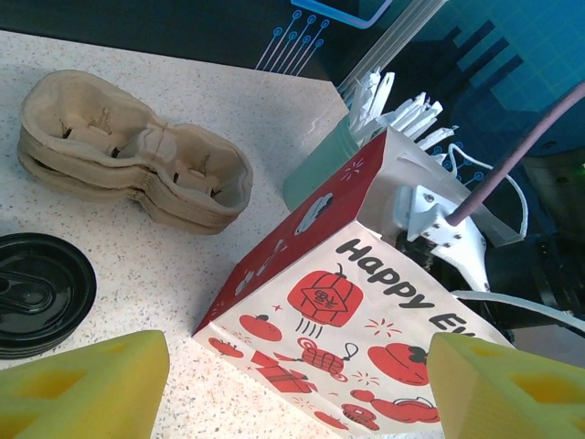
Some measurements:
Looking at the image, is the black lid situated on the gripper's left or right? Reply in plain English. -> Left, judging by the image.
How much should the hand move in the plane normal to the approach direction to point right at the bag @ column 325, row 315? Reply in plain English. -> Move 0.8 inches to the right and 3.9 inches down.
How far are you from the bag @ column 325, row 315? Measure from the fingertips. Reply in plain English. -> roughly 6.3 inches
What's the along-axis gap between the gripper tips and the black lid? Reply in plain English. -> 6.5 inches more.
